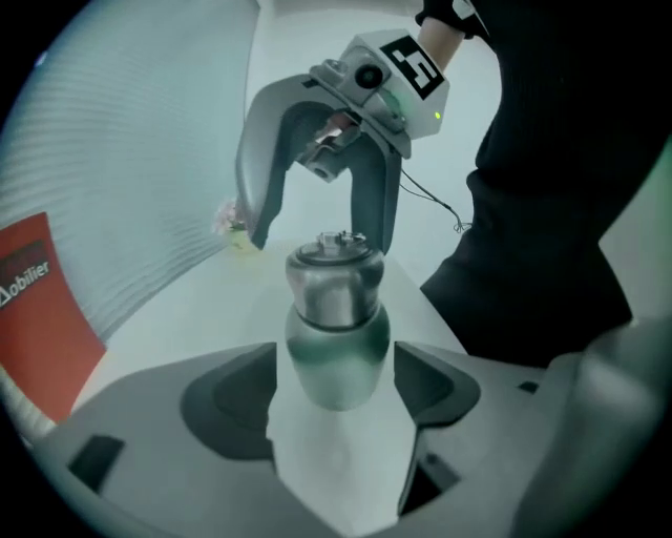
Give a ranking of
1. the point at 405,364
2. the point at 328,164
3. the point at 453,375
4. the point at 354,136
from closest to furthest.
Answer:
the point at 453,375
the point at 405,364
the point at 354,136
the point at 328,164

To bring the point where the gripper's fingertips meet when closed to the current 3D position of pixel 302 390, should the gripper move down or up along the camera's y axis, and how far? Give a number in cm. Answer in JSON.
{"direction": "down", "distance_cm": 6.8}

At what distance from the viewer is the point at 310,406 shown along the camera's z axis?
11.8cm

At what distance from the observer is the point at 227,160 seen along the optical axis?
518 mm

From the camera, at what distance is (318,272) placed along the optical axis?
6.2cm

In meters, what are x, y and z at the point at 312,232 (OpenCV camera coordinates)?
(-0.152, -0.208, 0.917)

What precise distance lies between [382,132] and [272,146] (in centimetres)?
9.6

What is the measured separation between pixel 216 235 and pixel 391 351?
0.674 m

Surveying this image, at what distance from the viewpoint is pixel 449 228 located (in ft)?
3.332

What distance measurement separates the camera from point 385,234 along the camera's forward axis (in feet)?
0.384

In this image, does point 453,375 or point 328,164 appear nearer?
point 453,375

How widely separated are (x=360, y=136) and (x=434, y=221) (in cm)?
110.7

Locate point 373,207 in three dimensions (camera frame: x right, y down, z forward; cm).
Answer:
(2.9, -4.9, 12.3)

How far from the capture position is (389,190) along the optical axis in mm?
117

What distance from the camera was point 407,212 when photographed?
93.9 centimetres

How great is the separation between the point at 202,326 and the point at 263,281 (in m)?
0.152

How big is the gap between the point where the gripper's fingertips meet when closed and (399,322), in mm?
135

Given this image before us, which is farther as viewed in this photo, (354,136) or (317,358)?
(354,136)

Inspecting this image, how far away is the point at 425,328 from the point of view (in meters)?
0.199

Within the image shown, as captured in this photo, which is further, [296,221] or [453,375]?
[296,221]

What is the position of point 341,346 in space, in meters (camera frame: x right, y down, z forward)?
(0.002, 0.037, 0.071)

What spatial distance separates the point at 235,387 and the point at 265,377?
2.2 centimetres

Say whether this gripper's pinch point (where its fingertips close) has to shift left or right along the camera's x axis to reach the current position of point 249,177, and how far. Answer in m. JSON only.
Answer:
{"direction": "left", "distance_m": 0.054}

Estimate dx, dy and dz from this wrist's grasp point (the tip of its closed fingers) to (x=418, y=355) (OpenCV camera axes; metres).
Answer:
(0.023, -0.019, -0.057)

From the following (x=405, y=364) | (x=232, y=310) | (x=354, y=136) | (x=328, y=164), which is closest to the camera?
(x=405, y=364)

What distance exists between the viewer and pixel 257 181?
0.072 meters

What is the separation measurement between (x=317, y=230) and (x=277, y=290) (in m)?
0.680
